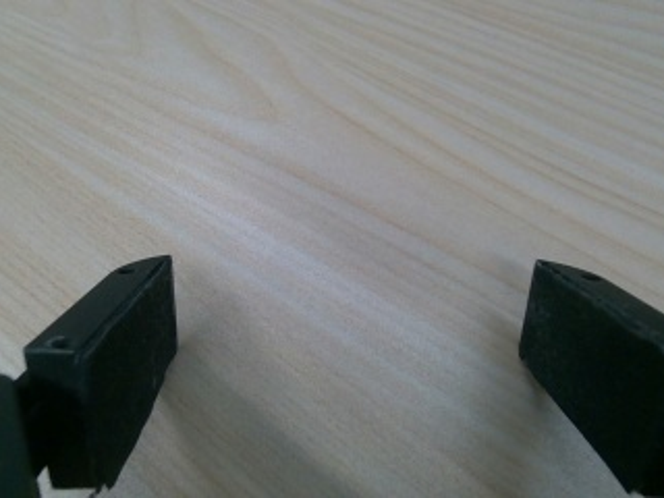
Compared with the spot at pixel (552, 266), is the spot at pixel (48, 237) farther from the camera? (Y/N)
Y.
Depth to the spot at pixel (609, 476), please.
0.095 meters.
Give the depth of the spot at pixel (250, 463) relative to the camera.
0.092 meters.
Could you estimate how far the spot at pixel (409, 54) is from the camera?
0.155 meters.
